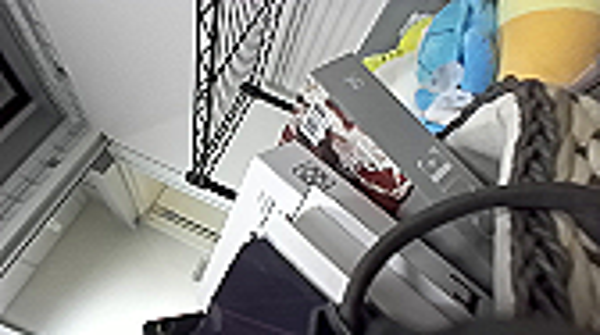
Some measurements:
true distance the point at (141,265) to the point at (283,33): 250 centimetres.
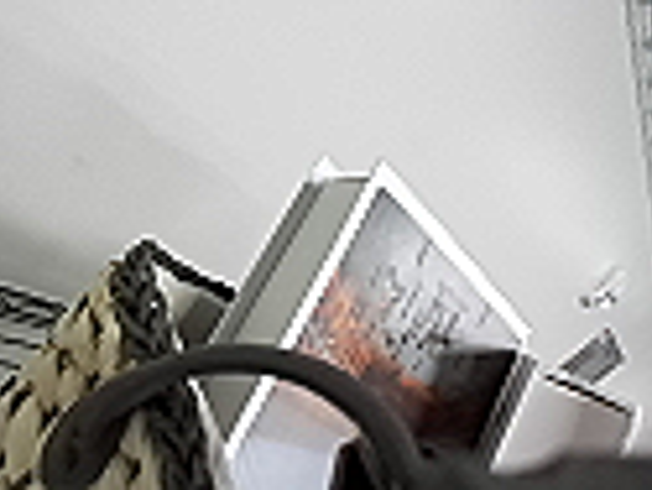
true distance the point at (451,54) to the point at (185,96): 35 centimetres.
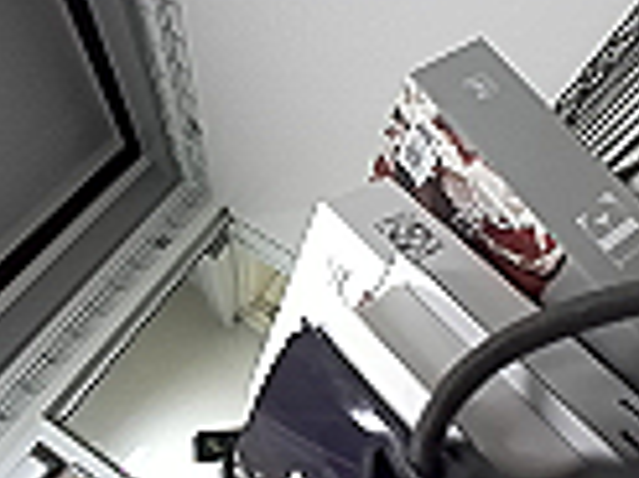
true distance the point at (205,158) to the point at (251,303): 147 centimetres.
